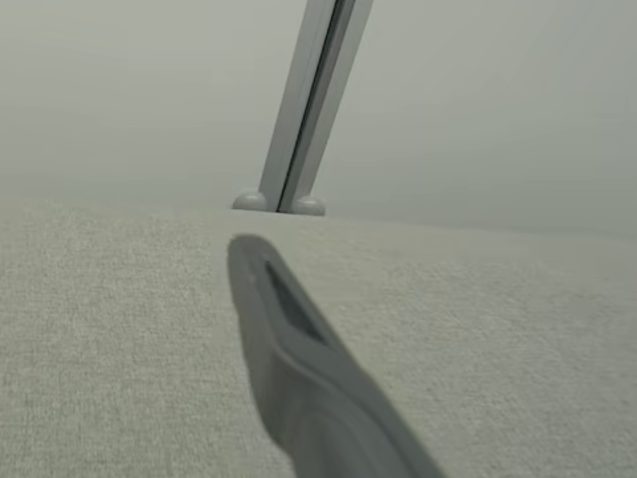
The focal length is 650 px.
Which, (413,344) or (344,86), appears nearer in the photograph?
(413,344)

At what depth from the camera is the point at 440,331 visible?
1.194 feet

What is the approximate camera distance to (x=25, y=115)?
2.062ft

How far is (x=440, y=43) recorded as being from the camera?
0.74m

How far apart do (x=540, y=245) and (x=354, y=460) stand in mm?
468

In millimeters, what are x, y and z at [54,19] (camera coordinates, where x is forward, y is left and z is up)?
(591, 252, 219)

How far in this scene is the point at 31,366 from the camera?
0.26 meters

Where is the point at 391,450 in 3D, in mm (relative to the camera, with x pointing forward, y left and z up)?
(74, -7, -22)

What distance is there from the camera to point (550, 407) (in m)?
0.33

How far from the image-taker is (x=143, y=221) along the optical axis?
396mm

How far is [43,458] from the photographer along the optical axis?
0.718ft

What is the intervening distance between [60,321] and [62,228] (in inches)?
3.79

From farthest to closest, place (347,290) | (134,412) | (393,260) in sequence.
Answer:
(393,260)
(347,290)
(134,412)

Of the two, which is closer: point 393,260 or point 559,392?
point 559,392

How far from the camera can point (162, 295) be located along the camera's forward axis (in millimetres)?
324

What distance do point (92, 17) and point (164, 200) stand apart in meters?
0.22

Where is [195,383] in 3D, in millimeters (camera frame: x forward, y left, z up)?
(275, 51, -61)

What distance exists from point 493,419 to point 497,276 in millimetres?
148

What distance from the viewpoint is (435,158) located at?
32.07 inches

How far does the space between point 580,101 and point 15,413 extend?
2.470ft

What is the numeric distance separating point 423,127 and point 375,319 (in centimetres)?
47.2

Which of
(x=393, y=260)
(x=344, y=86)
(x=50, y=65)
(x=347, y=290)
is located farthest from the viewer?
(x=344, y=86)

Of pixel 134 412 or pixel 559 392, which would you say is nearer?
pixel 134 412
